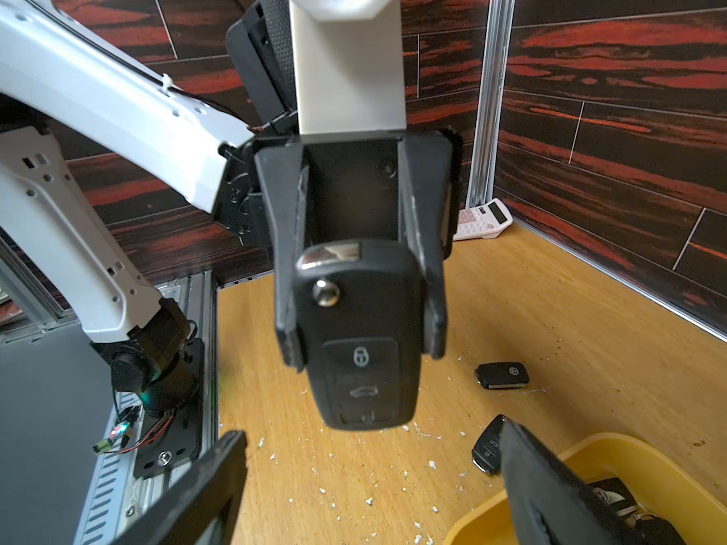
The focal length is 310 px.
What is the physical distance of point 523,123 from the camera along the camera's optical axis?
687 mm

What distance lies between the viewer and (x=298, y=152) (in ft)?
0.40

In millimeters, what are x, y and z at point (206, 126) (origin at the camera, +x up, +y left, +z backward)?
(99, 114, -222)

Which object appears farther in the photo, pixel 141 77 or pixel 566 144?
pixel 566 144

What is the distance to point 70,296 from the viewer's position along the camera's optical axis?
1.026ft

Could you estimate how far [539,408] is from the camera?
0.39m

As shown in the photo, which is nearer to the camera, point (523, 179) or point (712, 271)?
point (712, 271)

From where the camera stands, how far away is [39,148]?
0.861 feet

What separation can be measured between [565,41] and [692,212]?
351 mm

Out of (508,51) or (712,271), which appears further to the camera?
(508,51)

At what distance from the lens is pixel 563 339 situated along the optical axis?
472 mm

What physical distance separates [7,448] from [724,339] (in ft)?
3.36

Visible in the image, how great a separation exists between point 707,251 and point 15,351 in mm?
1158

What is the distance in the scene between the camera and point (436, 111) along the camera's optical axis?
2.367 feet

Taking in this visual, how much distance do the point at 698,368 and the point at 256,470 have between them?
1.961 feet

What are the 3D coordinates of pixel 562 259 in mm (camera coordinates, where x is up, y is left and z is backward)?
(26, -412, -626)

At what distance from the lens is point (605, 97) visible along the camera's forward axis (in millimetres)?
518

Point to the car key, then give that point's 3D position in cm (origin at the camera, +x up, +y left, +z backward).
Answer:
(360, 340), at (-1.7, 0.1, -8.3)
